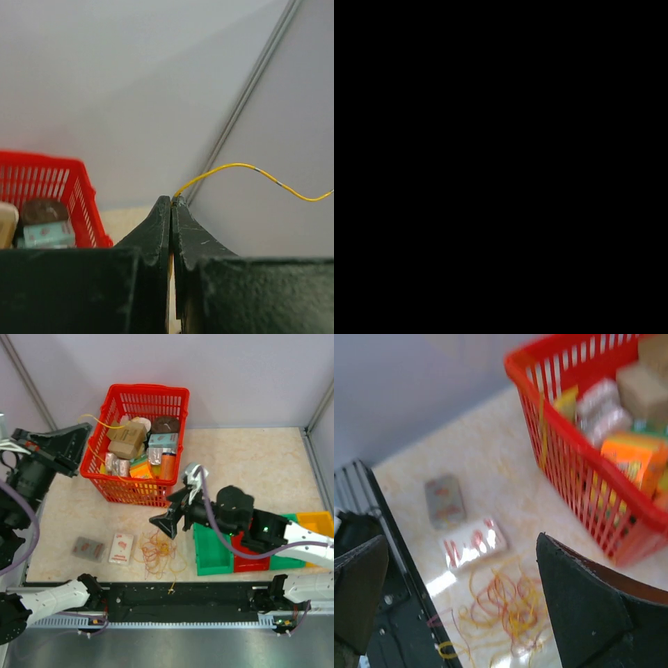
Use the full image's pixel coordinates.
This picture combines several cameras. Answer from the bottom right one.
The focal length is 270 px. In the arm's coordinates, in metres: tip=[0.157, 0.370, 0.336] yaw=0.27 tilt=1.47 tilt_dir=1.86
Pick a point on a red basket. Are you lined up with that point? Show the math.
Red basket: at (665, 518)
Going straight down, the gripper lands at: (512, 633)
Error right in the image ~ 0.147 m
Error up in the image ~ 0.044 m
Image right, in the arm's axes = (cos(yaw), sin(yaw)) = (cos(0.27), sin(0.27)) = (0.964, 0.267)
Image up, in the arm's axes = (-sin(yaw), cos(yaw)) = (-0.267, 0.964)
Move = error right * image right + error up * image up = 0.147 * (0.964, 0.267) + 0.044 * (-0.267, 0.964) = (0.130, 0.082) m
Goal = tip + move = (0.157, 0.370) + (0.130, 0.082) = (0.287, 0.452) m
Distance to move = sqrt(0.130**2 + 0.082**2) = 0.154 m
Lined up (within 0.02 m)? 0.154 >= 0.02, so no
